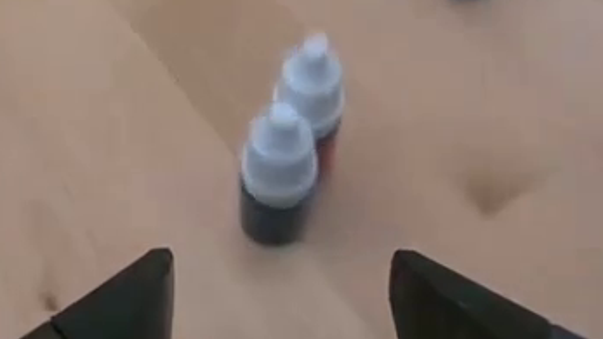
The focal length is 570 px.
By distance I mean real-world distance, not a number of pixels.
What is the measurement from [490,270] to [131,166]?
4.04 inches

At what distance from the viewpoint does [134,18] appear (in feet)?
0.630

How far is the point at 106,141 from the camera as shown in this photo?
0.543 ft

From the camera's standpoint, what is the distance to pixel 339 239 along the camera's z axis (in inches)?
6.01

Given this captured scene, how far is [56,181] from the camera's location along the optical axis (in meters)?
0.157

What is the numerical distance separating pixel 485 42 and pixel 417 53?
2.3 cm

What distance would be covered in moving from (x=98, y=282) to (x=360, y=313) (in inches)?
2.68

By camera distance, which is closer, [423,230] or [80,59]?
[423,230]

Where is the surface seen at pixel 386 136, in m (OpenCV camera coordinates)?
(0.025, -0.010, 0.171)

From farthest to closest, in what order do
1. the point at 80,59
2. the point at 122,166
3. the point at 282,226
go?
the point at 80,59
the point at 122,166
the point at 282,226

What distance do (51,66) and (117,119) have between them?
0.033 m

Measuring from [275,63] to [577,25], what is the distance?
0.102 metres

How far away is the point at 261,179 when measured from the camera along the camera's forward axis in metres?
0.120

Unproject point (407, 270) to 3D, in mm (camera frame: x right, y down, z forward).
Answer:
(18, 18, 100)

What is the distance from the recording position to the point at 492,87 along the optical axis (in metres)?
0.182

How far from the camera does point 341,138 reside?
0.556 feet

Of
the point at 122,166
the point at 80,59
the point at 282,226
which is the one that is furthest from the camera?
the point at 80,59

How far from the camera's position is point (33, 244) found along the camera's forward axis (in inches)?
5.78

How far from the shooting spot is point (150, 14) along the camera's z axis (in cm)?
19.3

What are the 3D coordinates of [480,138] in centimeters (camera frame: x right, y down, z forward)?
(5.2, -0.9, 17.2)

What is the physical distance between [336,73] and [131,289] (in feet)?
0.241

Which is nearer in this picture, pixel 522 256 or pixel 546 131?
pixel 522 256
